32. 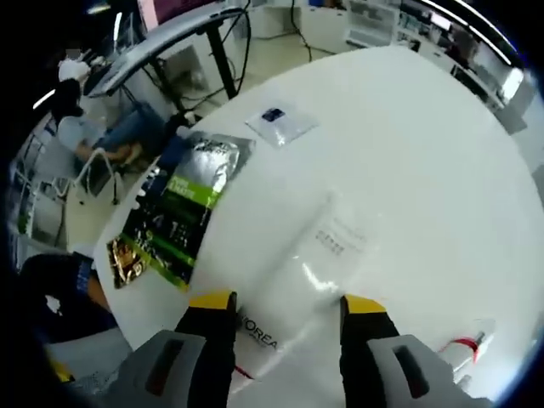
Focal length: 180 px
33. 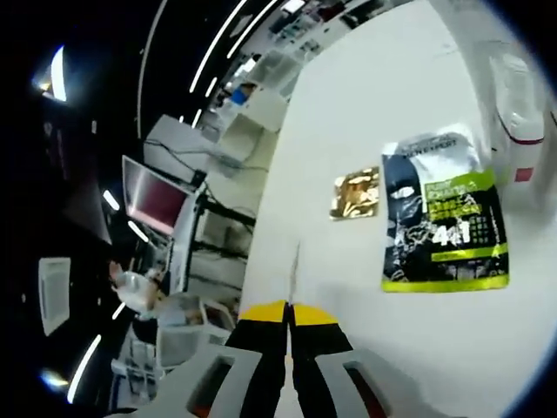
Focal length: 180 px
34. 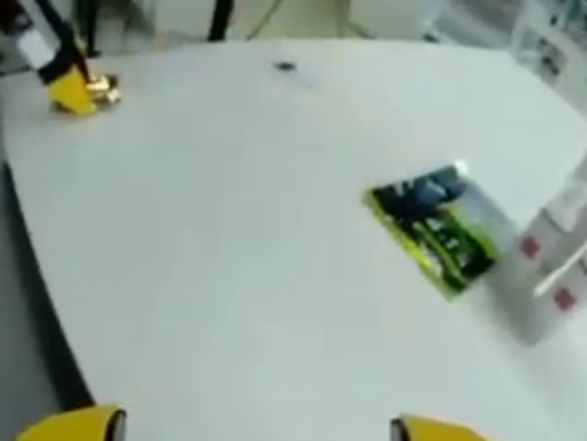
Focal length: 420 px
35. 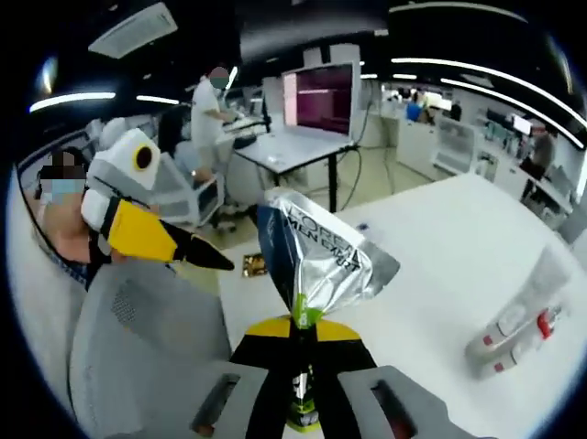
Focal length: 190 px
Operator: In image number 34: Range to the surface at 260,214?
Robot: About 0.310 meters
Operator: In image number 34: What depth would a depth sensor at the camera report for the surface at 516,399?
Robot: About 0.259 meters
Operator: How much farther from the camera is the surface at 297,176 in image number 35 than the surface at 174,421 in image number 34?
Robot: 1.873 meters
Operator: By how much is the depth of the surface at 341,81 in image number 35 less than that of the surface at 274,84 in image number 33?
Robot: 1.042 meters
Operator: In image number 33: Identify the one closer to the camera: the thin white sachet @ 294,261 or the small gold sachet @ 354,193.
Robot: The small gold sachet
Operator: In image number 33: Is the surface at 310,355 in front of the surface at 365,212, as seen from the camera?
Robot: Yes
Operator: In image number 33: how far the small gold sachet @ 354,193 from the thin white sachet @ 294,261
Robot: About 0.123 meters
